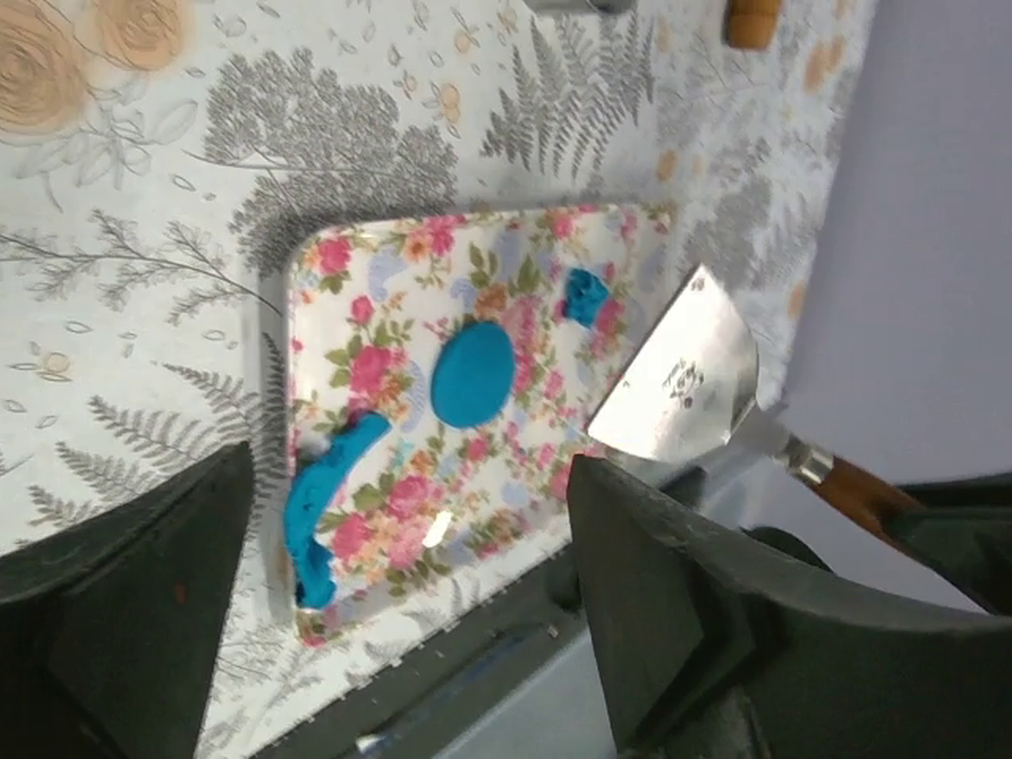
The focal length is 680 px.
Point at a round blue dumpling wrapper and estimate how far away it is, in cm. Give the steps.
Location: (473, 367)
Edge pixels: (473, 324), (473, 426)
Apparent span = 426 - 324 = 102 px
True span ≈ 5.9 cm
Distance from the camera = focal length * true span / apparent span = 680 * 5.9 / 102 = 39.3 cm
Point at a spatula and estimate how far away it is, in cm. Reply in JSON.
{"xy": [679, 410], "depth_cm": 32.2}
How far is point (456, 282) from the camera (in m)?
0.350
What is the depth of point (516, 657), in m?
0.532
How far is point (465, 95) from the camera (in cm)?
31.9
